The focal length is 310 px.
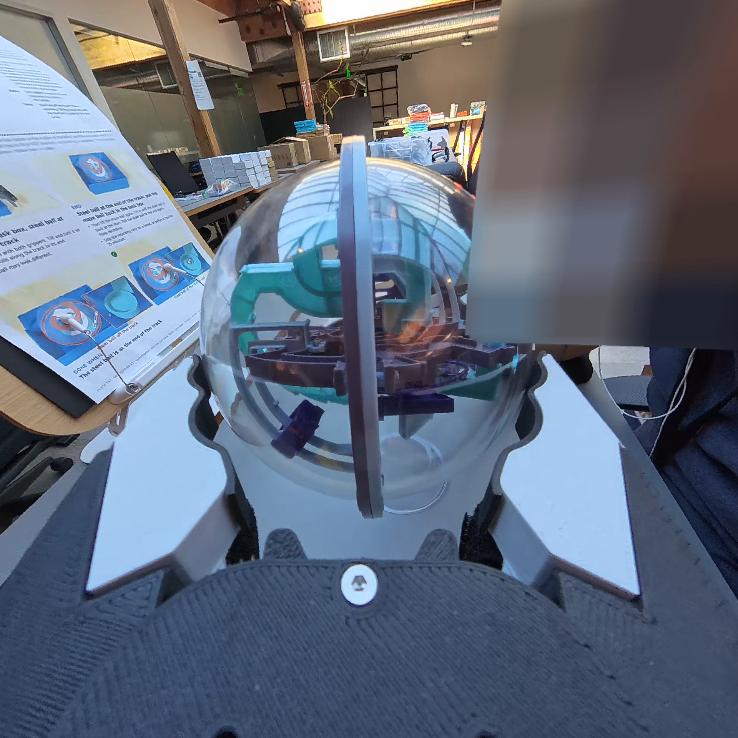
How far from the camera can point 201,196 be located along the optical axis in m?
2.622

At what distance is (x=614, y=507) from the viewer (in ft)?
0.214

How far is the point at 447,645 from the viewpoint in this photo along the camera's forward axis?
0.143 ft

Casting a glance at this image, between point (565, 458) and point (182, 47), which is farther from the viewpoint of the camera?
point (182, 47)

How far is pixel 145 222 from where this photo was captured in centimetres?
41.5

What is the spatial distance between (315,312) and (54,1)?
6235mm

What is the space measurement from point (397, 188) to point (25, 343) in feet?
1.219

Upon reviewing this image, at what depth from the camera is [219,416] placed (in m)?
0.492

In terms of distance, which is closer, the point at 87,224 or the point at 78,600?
the point at 78,600

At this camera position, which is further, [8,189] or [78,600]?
[8,189]

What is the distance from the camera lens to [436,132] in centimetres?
238.1

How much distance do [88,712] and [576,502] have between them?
0.280ft

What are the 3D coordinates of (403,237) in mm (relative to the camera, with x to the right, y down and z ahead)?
(11, -43, 101)

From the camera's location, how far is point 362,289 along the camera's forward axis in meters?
0.082

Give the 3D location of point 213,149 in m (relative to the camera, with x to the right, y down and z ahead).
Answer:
(-2.006, -2.842, 4.006)

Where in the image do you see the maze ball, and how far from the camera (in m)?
(303, 319), 0.100 m

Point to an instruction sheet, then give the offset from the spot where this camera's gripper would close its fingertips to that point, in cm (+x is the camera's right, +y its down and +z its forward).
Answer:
[80, 239], offset (-31.8, -12.8, 18.9)

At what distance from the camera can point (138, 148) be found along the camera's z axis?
4.490 metres

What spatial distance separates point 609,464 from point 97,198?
0.529m
